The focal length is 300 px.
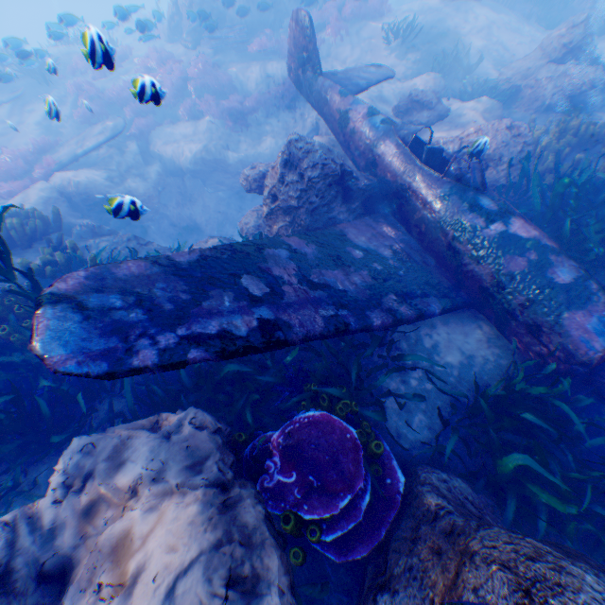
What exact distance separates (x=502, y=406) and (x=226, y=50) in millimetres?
20522

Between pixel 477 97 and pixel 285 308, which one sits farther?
pixel 477 97

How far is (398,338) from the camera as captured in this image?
4.76 m

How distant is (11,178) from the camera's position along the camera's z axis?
11.8m

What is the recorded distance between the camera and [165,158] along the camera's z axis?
47.7ft

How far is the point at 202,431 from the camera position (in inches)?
144

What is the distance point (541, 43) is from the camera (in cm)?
1062

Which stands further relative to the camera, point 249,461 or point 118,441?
point 249,461

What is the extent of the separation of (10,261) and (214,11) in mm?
19609

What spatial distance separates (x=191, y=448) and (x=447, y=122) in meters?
11.4

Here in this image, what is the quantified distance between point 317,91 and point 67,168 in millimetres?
11137

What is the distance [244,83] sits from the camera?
50.6ft

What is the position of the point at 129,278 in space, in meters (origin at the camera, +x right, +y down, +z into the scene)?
(-2.05, -0.28, 3.57)

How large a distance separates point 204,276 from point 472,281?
436 cm

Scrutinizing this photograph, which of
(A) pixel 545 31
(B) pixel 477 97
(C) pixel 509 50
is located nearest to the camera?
(B) pixel 477 97

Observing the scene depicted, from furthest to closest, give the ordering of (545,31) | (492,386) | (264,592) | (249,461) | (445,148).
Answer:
(545,31) > (445,148) > (492,386) > (249,461) > (264,592)

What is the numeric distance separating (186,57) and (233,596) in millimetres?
22099

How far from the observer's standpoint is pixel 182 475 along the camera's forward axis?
9.58 feet

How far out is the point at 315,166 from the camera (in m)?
5.78

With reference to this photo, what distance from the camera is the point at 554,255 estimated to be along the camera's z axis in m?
4.52

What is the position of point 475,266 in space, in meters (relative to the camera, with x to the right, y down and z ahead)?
(2.90, -0.61, 5.09)

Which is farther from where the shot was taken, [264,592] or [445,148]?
[445,148]

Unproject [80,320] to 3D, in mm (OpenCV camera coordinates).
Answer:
(-2084, 173, 2844)
